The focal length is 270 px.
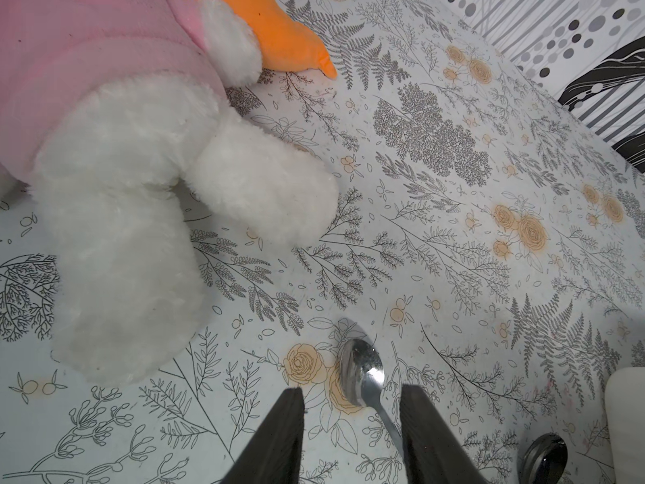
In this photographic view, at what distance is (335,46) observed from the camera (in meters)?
0.305

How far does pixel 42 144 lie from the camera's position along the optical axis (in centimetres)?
14.3

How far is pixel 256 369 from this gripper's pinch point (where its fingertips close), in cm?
12.4

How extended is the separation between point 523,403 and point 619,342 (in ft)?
0.541

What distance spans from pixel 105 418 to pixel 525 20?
1.900 ft

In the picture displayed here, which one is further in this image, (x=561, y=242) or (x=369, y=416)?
(x=561, y=242)

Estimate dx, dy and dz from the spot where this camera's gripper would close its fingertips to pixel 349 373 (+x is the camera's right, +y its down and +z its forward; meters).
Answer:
(0.011, 0.041, 0.107)

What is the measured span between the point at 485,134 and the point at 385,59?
5.89 inches

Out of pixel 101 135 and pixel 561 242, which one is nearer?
pixel 101 135

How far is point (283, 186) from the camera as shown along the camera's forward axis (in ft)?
0.605

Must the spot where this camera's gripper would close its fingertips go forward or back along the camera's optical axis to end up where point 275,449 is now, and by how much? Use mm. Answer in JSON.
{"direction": "back", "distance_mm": 32}

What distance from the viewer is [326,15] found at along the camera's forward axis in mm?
315

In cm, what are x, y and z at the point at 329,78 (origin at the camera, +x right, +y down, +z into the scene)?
(1.0, -16.2, 29.0)

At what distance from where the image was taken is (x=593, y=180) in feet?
1.145

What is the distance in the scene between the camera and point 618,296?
0.300 m

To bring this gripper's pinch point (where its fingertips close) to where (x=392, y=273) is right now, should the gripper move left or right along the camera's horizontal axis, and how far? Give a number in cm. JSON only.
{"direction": "right", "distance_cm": 5.5}

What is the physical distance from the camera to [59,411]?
17.4cm

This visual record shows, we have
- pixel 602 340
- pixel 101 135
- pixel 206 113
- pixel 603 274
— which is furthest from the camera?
pixel 603 274

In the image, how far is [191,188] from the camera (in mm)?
194

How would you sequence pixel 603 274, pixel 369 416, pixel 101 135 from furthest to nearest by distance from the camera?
pixel 603 274
pixel 369 416
pixel 101 135

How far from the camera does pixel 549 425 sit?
235 mm

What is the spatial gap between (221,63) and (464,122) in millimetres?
272

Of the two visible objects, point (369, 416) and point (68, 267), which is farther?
point (369, 416)

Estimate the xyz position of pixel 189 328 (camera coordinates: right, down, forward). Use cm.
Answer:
(-7.9, 4.9, 17.3)

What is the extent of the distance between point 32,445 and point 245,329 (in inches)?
4.76

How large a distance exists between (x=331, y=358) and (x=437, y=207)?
176mm

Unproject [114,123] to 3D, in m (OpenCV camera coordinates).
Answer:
(-0.100, -0.054, 0.143)
